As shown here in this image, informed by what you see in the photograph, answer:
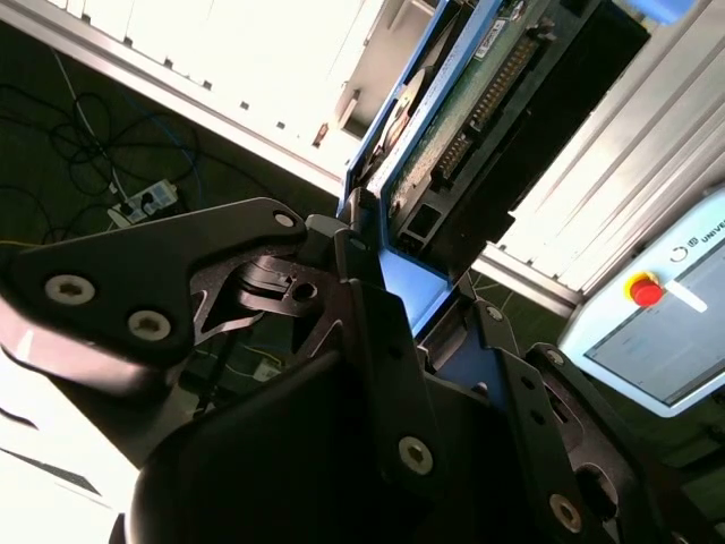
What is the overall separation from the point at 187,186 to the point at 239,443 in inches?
57.25

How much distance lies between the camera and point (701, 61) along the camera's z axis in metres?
0.411

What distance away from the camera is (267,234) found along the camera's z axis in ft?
0.334

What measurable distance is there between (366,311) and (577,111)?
76 mm

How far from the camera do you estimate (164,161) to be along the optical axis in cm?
135.3

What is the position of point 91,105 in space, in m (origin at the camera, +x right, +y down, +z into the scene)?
(-0.777, -0.471, 1.276)

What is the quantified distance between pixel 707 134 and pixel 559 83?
0.456m

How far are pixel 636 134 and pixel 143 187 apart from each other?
1351mm

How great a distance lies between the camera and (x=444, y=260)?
5.41 inches

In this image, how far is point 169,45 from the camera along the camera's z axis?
0.420m

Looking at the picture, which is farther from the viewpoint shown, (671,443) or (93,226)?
(671,443)

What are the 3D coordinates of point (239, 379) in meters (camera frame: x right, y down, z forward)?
(-0.478, 0.430, 1.761)

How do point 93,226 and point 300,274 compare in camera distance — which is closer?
point 300,274

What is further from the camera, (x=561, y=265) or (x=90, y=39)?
(x=561, y=265)

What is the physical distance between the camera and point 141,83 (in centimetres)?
43.6

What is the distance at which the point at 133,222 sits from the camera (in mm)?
1440

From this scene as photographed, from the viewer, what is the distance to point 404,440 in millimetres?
68

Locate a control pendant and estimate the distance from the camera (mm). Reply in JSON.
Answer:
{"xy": [658, 328], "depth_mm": 522}
